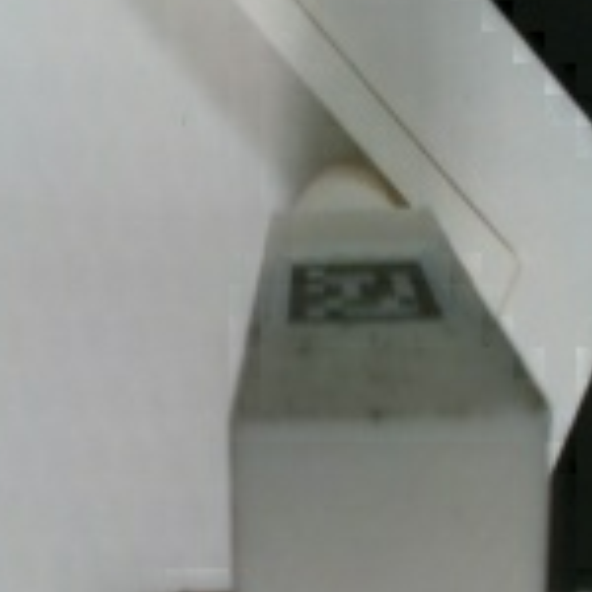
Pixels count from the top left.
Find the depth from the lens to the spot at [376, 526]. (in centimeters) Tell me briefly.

Around 6.3 centimeters.

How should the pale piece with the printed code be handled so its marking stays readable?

Hold it by its sides and avoid rubbing or covering the printed code.

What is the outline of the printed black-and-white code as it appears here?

Four-sided, wider than tall

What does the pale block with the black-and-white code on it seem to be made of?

It looks like it is made of hard plastic.

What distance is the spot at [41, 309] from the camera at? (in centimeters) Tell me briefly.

About 15.6 centimeters from the camera.

